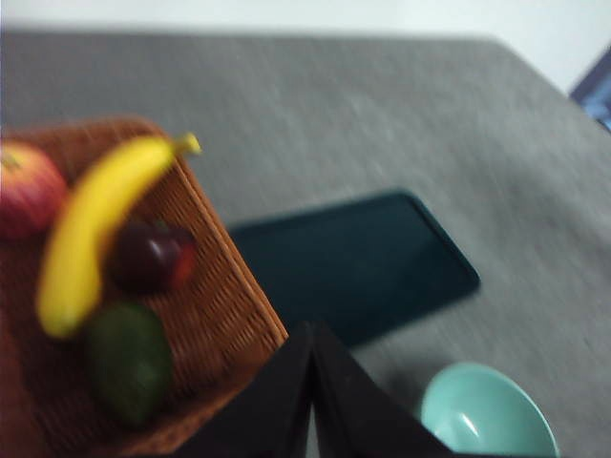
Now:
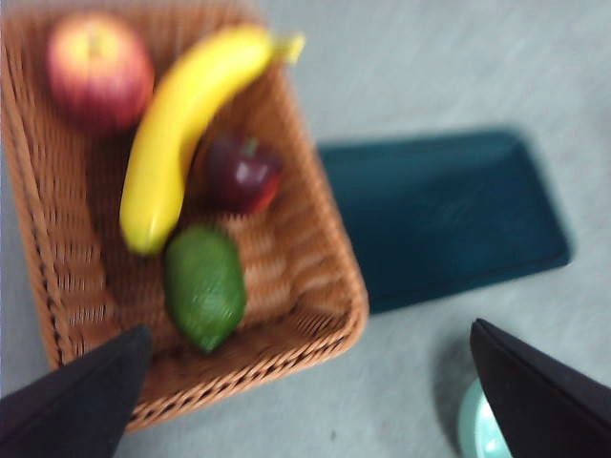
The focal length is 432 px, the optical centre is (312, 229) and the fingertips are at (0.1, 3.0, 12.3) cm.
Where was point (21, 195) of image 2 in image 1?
out of view
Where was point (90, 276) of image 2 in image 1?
[7, 380]
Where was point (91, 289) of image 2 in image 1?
[8, 393]
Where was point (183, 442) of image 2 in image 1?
out of view
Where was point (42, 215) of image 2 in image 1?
out of view
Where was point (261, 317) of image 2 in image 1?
[194, 385]
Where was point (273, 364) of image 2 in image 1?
[202, 414]
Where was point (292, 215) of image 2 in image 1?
[210, 284]
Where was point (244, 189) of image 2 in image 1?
[160, 265]
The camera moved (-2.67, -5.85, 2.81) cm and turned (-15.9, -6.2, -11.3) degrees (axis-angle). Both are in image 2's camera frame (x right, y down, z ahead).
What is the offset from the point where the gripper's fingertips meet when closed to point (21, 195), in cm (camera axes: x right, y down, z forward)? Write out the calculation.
Match in image 1: out of view, so can't triangulate
Depth ≈ 26.4 cm
Right of the camera ≈ -17.6 cm
Down from the camera ≈ -2.1 cm
Offset = (right, down, depth) − fingertips = (-17.6, -2.1, 26.4) − (0.1, 3.0, 12.3) = (-17.7, -5.1, 14.1) cm
Would closing now pinch that exact spot? no
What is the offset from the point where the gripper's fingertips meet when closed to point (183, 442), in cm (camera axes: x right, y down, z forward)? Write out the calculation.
Match in image 1: out of view, so can't triangulate
Depth ≈ 30.5 cm
Right of the camera ≈ -9.0 cm
Down from the camera ≈ 14.9 cm
Offset = (right, down, depth) − fingertips = (-9.0, 14.9, 30.5) − (0.1, 3.0, 12.3) = (-9.1, 11.9, 18.2) cm
Would closing now pinch that exact spot? no
